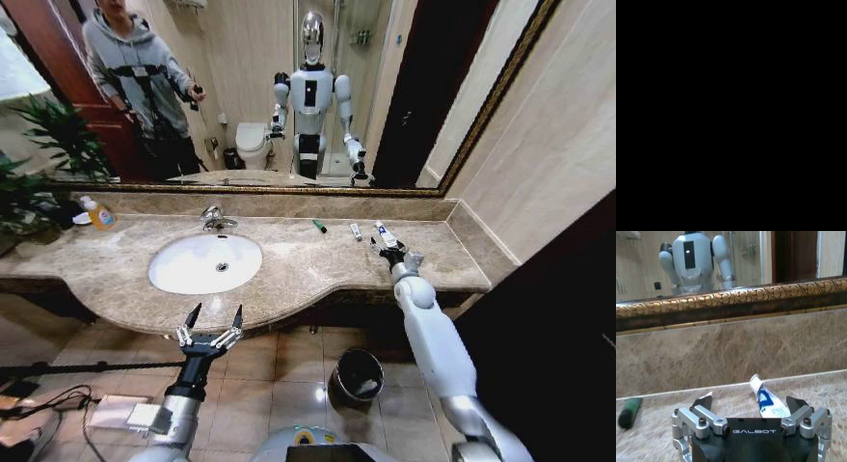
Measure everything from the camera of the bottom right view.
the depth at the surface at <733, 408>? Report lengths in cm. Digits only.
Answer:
33.0
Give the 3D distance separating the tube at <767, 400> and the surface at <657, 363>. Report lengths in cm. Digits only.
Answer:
27.7
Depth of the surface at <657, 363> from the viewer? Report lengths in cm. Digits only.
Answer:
40.3
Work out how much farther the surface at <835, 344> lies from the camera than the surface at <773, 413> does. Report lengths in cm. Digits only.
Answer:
10.0
